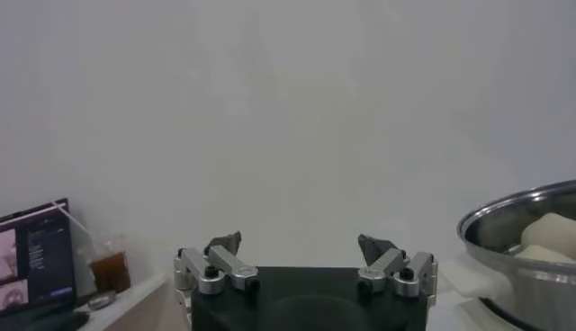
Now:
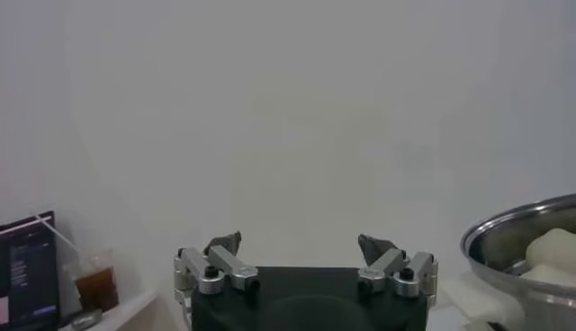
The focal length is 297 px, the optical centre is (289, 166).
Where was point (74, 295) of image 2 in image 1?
[89, 277]
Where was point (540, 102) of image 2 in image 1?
[542, 92]
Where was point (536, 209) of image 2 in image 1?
[533, 195]
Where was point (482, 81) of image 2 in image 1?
[485, 70]
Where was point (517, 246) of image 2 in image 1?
[513, 232]
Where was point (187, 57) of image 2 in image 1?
[194, 47]
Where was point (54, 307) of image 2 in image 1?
[70, 288]
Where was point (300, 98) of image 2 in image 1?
[304, 88]
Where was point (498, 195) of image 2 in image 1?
[498, 183]
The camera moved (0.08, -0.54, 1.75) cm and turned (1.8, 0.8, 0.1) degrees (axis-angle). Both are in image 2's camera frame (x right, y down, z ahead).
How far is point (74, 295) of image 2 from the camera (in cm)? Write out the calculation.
Match in image 1: (89, 277)
Lens distortion: small
Without the rotation = (89, 277) rotated by (-1.8, -0.8, -0.1) degrees = (81, 289)
Parallax in x = 81 - 74 = 7 px, too small to triangulate
Depth ≈ 66.5 cm
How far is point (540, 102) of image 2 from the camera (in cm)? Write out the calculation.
Match in image 1: (542, 92)
Lens distortion: small
Without the rotation = (542, 92) rotated by (-1.8, -0.8, -0.1) degrees = (533, 102)
Parallax in x = 533 - 540 = -7 px, too small to triangulate
Depth ≈ 59.0 cm
